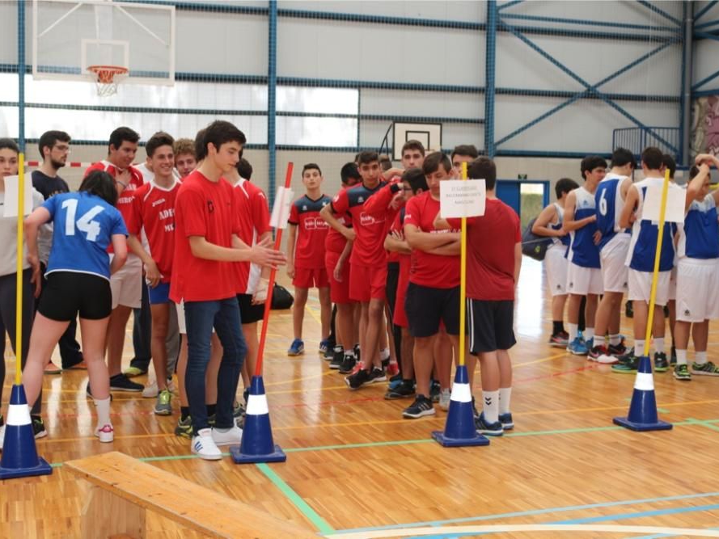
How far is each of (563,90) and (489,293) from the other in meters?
18.3

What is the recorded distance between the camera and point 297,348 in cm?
837

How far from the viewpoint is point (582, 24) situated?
22.6 m

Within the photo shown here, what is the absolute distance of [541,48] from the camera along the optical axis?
2226 centimetres

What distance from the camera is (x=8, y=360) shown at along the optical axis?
7.63 metres

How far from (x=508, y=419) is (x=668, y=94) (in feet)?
65.2

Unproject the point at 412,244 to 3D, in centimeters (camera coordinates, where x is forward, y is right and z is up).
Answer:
(564, 34, 16)

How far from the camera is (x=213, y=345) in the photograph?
16.9ft

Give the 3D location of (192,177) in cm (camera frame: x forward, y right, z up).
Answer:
(472, -90, 50)

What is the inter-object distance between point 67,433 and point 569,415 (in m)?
3.35

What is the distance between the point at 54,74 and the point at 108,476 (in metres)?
14.8

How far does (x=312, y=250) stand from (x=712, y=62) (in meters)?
18.3

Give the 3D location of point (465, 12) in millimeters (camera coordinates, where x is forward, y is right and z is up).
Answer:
(21626, 2616, 6353)

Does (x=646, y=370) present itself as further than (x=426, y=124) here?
No

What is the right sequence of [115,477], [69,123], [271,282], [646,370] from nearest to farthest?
[115,477]
[271,282]
[646,370]
[69,123]

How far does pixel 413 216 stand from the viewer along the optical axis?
18.9ft

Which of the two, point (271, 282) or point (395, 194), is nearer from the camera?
point (271, 282)

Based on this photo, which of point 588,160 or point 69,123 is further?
point 69,123

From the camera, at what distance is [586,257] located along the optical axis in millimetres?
8495

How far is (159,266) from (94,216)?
0.90 m

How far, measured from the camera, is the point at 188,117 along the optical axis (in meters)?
19.7

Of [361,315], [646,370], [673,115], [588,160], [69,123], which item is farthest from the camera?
[673,115]

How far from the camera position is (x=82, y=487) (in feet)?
14.2
